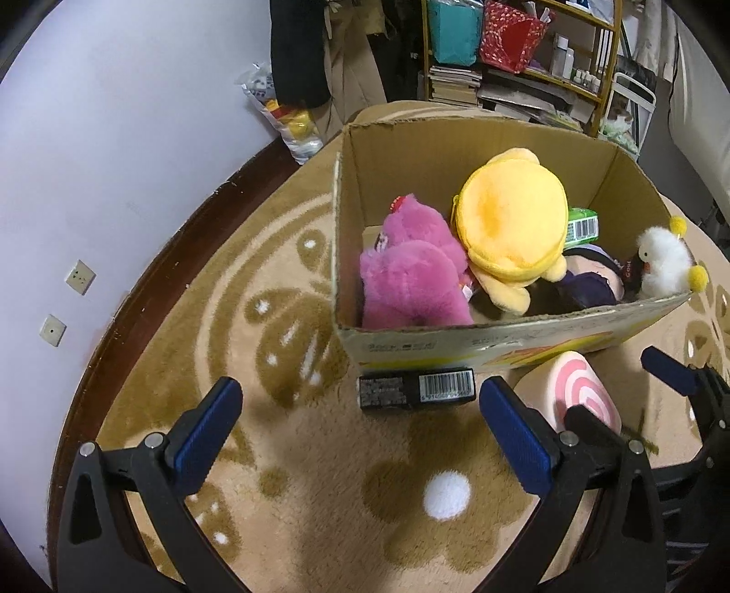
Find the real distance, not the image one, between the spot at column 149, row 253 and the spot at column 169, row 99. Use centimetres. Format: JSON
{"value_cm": 53.6}

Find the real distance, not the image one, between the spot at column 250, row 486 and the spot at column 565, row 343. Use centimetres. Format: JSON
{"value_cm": 22.2}

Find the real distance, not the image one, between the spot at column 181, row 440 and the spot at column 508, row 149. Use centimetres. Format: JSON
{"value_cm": 24.7}

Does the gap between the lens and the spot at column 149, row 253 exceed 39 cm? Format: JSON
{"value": true}

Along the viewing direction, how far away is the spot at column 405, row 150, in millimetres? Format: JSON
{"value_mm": 177}

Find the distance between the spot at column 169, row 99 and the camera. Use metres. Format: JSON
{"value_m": 0.561}

